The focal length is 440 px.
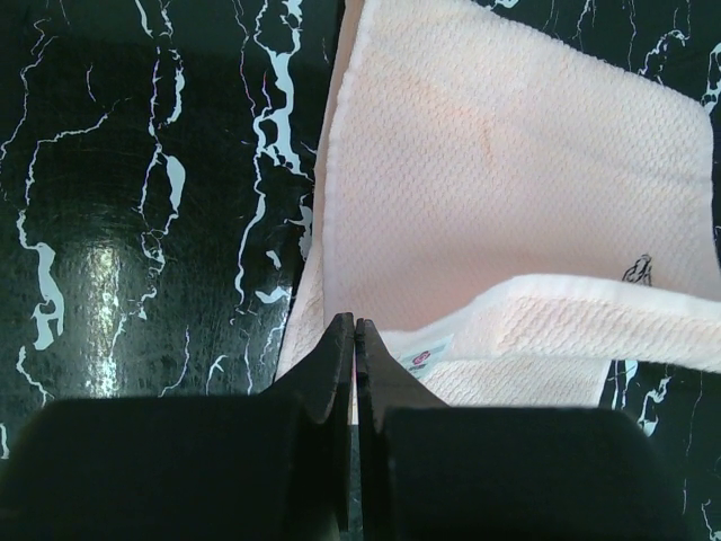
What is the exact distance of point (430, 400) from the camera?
0.081m

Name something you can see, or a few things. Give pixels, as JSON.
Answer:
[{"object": "folded band", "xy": [563, 328]}]

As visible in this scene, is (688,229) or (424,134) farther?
(688,229)

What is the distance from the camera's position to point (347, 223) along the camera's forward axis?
9.43 inches

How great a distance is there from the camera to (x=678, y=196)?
31.6cm

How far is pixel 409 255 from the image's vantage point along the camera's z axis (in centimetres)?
25.1

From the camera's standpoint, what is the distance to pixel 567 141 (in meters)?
0.279

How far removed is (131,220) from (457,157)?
0.181 m

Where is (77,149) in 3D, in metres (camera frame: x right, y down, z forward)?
(-0.135, -0.060, 0.206)

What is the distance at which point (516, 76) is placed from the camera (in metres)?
0.263

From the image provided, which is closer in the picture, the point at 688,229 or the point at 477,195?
the point at 477,195

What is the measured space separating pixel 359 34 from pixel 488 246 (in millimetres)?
140

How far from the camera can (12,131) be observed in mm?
198

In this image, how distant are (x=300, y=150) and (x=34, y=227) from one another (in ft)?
0.439

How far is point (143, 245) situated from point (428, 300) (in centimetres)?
15.6

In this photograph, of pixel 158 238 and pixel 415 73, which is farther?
pixel 415 73

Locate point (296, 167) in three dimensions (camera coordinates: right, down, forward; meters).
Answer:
(-0.036, -0.058, 0.239)

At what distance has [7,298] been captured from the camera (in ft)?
0.676
